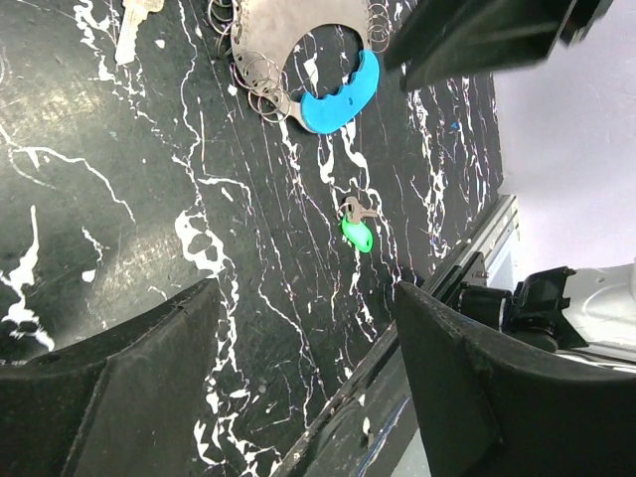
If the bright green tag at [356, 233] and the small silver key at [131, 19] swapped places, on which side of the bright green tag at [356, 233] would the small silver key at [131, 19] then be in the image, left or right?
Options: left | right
right
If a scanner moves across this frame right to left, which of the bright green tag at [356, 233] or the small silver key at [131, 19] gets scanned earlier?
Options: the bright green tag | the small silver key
the bright green tag
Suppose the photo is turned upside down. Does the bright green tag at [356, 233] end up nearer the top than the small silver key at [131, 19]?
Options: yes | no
yes
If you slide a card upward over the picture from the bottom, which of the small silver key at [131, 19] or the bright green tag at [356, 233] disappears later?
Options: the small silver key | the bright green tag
the small silver key
